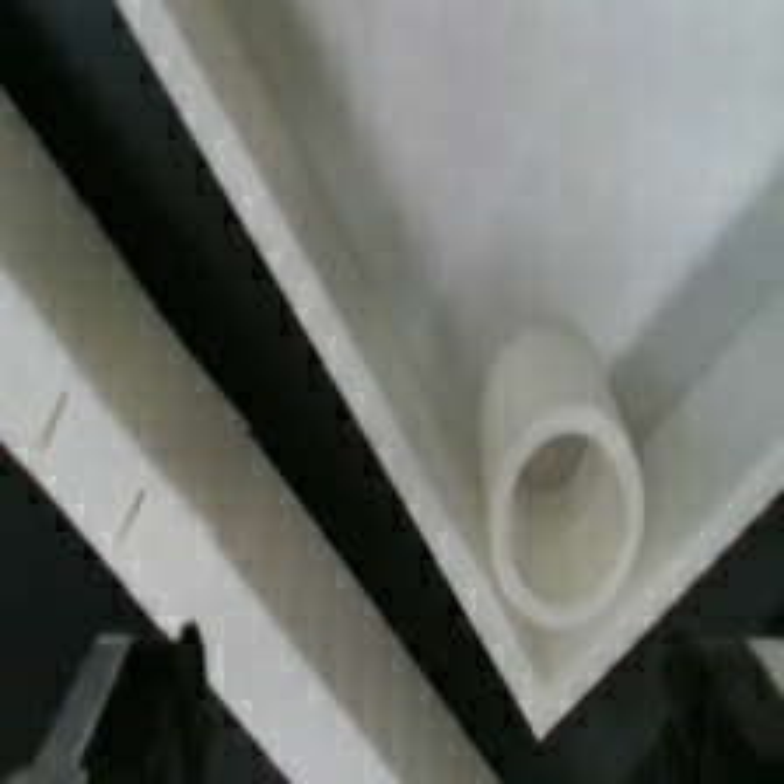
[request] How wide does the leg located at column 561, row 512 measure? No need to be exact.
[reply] 3 cm, roughly.
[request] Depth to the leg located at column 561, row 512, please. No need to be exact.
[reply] The camera is 15 cm from the leg located at column 561, row 512.
